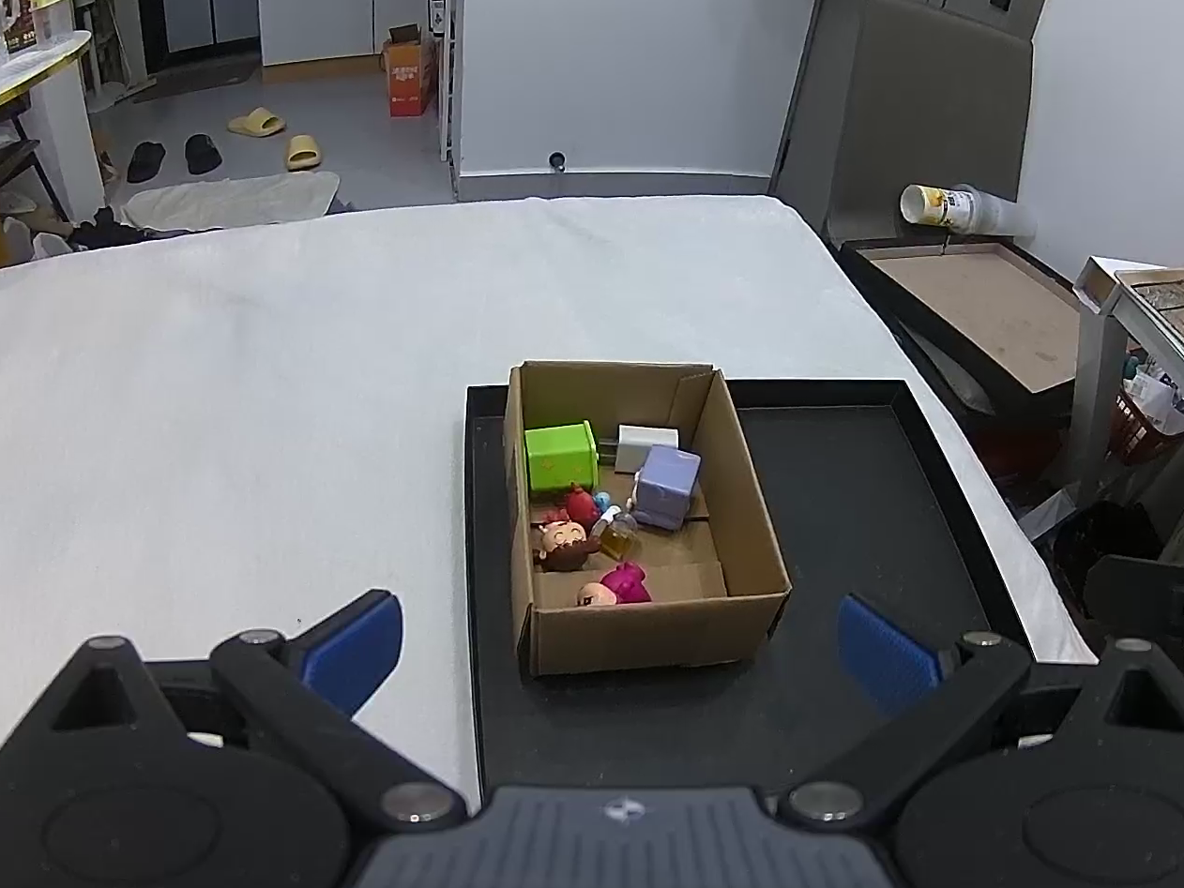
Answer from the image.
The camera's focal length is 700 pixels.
Operator: Quick check: is the lilac cube near (663, 484) more than 100 mm wide? Answer in JSON.
Robot: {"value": false}
Operator: Would the black tray near (872, 514) need to be nudged right or left to be horizontally centred in the image? Answer in JSON.
Robot: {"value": "left"}
Operator: With respect to the lilac cube near (663, 484), is the black tray near (872, 514) on the right or the left as seen in the photo? Answer in JSON.
Robot: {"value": "right"}
Operator: how far and which way, in camera directions (left/right, up/down, forward/back), is the green block near (559, 454) from the lilac cube near (663, 484)? [mm] Count right and up and forward as positive. Answer in JSON.
Robot: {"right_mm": -72, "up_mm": 21, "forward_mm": 3}
